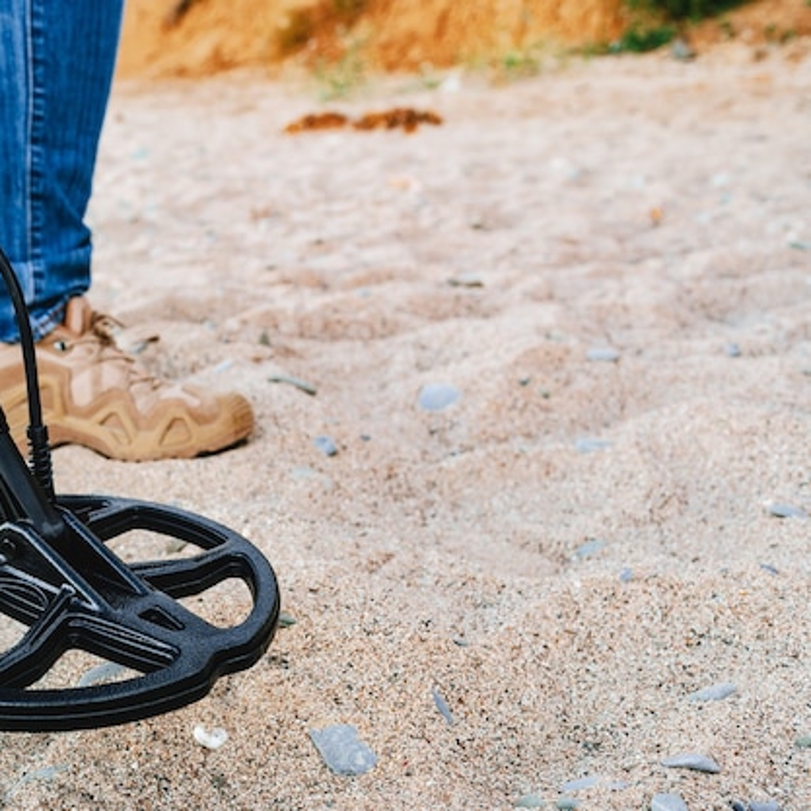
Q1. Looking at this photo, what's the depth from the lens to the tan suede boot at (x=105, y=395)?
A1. Estimated at 1416 mm.

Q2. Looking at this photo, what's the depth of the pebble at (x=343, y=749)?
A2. Estimated at 1053 mm.

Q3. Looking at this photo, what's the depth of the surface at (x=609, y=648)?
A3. Estimated at 1136 mm.

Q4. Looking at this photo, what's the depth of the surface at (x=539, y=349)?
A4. Estimated at 1585 mm.

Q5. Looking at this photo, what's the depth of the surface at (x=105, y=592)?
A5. Estimated at 1054 mm.

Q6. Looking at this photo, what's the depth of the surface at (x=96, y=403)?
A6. Estimated at 1416 mm.

